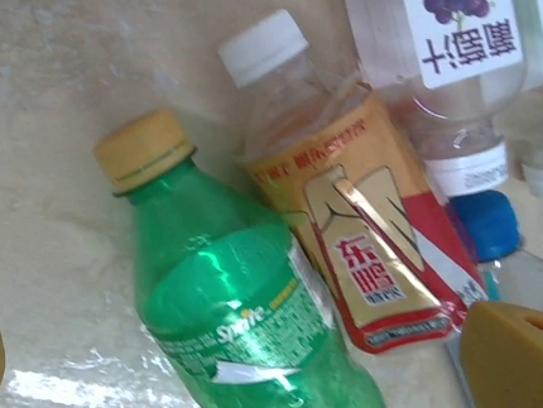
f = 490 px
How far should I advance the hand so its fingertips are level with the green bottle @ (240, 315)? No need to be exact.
approximately 4cm
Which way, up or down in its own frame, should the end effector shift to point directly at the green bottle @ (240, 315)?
down
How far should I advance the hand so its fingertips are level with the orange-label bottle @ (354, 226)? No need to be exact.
approximately 7cm
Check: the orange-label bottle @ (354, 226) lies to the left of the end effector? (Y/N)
N
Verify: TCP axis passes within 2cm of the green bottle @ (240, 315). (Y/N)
N
